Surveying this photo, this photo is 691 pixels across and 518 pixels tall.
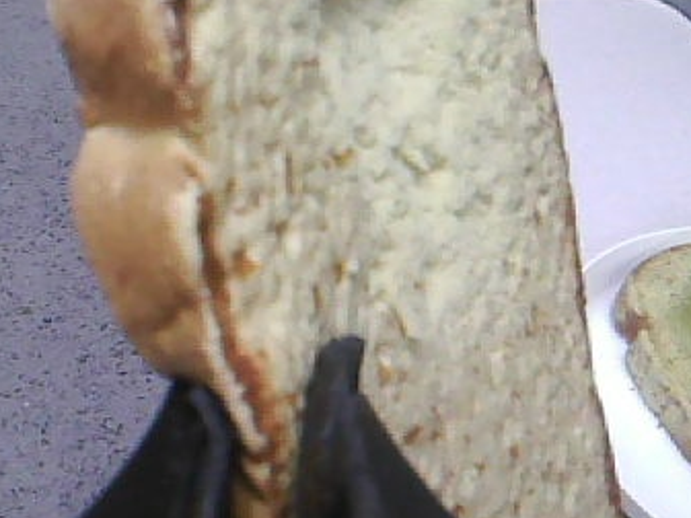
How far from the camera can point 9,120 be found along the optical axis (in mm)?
477

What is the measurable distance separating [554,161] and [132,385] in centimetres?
23.0

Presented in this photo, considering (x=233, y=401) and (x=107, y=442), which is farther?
(x=107, y=442)

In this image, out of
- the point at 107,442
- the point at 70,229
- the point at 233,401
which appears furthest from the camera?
the point at 70,229

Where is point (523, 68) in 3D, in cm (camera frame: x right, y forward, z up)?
(2.8, 16.0, 3.0)

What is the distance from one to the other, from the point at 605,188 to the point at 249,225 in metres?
0.386

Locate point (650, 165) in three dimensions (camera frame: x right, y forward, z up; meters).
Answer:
(0.144, 0.491, 0.045)

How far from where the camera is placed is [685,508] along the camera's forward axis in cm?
33.9

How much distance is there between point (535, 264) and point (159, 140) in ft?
0.258

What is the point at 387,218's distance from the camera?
138 millimetres

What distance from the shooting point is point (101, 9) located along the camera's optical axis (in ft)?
0.346

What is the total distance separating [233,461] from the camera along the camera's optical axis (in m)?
0.108

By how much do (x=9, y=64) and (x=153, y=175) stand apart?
0.449 m

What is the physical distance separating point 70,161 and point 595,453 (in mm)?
333

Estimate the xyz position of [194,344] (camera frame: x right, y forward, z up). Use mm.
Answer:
(-16, 107, -9)

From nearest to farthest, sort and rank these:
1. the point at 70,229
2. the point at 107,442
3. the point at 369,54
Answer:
the point at 369,54, the point at 107,442, the point at 70,229

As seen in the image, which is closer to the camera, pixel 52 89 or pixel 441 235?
pixel 441 235

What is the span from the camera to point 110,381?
361mm

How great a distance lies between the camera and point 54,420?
1.131 ft

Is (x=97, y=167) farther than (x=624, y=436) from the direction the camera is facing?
No

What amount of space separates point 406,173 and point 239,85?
3.8 cm

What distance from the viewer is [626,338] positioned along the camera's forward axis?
39.2 cm

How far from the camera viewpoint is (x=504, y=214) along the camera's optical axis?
0.520ft
